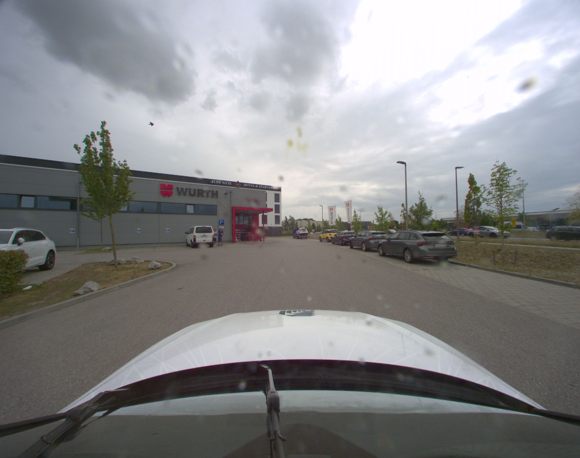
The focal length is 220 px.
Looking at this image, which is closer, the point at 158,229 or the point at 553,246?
the point at 553,246

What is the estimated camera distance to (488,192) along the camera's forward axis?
1267cm

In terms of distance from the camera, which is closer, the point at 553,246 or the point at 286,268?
the point at 286,268

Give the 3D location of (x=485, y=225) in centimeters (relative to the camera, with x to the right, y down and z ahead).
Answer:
(4307, -55, 4870)

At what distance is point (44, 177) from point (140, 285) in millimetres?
21175

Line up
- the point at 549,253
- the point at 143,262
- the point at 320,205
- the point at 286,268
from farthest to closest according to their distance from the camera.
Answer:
the point at 320,205, the point at 549,253, the point at 143,262, the point at 286,268

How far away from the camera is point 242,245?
2193cm

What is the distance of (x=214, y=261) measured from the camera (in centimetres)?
1104

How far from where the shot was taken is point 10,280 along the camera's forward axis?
5283 mm

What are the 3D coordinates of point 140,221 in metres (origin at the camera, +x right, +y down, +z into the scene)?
(-15.26, -0.59, 21.53)

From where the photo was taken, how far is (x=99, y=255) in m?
14.1

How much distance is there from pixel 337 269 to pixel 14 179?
85.2 feet

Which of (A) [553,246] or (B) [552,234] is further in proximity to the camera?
(B) [552,234]

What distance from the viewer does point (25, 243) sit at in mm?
7404

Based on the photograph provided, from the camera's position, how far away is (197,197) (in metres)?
24.4

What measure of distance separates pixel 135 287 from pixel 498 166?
1771 cm

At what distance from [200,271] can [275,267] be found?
9.38ft

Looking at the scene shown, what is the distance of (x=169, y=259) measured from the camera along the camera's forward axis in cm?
1194

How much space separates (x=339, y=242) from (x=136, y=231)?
20.1 meters

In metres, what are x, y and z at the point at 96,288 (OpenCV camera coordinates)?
(-4.94, 1.51, 5.43)

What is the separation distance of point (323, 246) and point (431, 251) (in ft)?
39.1

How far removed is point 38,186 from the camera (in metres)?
17.9

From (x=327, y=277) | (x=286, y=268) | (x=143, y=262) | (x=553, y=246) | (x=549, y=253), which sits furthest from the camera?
(x=553, y=246)
